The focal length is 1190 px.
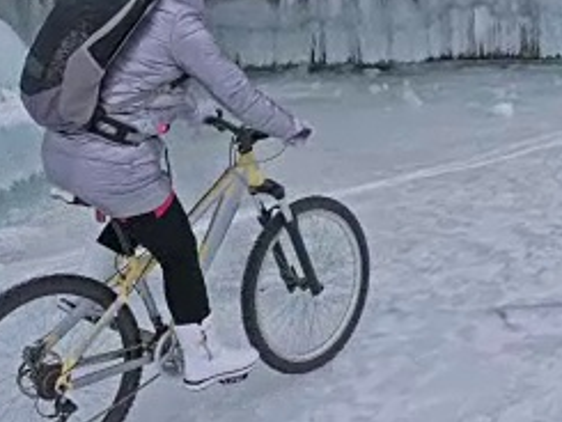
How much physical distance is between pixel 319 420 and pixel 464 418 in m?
0.51

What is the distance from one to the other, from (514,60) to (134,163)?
767cm

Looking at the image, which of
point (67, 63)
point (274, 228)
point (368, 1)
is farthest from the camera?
point (368, 1)

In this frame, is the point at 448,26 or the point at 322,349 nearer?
the point at 322,349

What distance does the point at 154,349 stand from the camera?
160 inches

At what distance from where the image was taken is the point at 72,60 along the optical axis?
3623 millimetres

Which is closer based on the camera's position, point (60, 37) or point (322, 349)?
point (60, 37)

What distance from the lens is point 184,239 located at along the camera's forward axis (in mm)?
3939

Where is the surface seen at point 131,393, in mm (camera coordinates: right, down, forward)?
(-499, 612, 4095)

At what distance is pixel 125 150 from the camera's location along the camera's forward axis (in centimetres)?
378

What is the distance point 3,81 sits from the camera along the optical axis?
23.8 feet

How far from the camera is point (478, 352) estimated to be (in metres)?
4.72

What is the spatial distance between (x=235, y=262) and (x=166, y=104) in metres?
2.10

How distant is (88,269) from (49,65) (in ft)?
2.80

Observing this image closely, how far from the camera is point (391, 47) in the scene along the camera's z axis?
427 inches

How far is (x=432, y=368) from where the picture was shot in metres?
4.61

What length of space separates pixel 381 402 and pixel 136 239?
1.12m

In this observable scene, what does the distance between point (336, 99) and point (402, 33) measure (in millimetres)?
1588

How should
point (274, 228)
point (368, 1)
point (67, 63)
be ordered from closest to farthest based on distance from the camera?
point (67, 63) → point (274, 228) → point (368, 1)

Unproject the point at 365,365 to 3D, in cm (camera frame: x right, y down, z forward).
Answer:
(33, 60, 467)

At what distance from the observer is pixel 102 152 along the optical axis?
3.76 meters

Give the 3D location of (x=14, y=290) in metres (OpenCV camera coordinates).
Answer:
(-0.80, 0.24, 3.69)

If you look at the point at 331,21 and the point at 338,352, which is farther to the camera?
the point at 331,21
